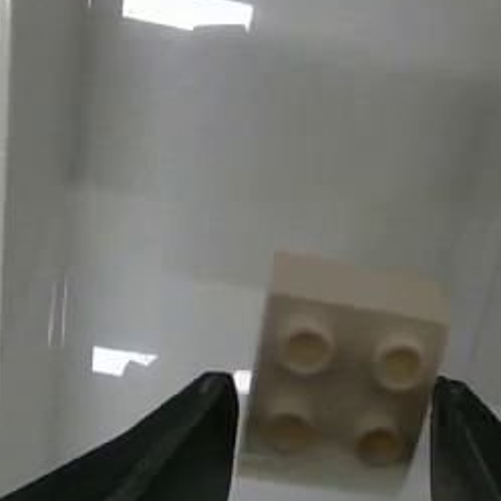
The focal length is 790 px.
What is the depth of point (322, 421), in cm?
13.9
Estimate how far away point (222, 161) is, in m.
0.181
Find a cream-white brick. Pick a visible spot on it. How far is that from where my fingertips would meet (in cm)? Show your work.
Where the fingertips would meet: pixel (322, 393), depth ≈ 14.9 cm
Cream-white brick: pixel (345, 369), depth ≈ 13.5 cm
Ahead = object depth - fingertip depth = 13.5 - 14.9 = -1.4 cm
Right of the fingertips ≈ 0.4 cm
Down from the fingertips ≈ -0.6 cm
Straight-line distance = sqrt(ahead^2 + right^2 + down^2) = sqrt((-1.4)^2 + 0.4^2 + (-0.6)^2) = 1.6 cm
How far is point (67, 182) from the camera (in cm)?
18.0
